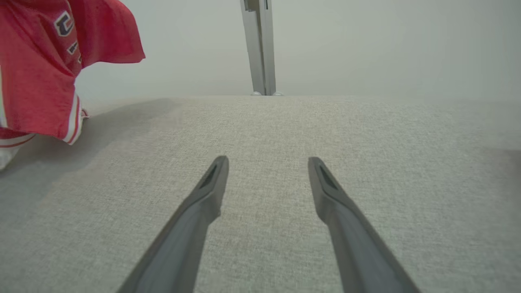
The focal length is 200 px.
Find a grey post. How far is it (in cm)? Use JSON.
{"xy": [258, 44], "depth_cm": 57.0}
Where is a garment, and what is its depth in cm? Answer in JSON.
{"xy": [36, 73], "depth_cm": 19.8}
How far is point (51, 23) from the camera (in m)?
0.20
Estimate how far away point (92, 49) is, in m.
0.25
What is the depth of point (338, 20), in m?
0.49
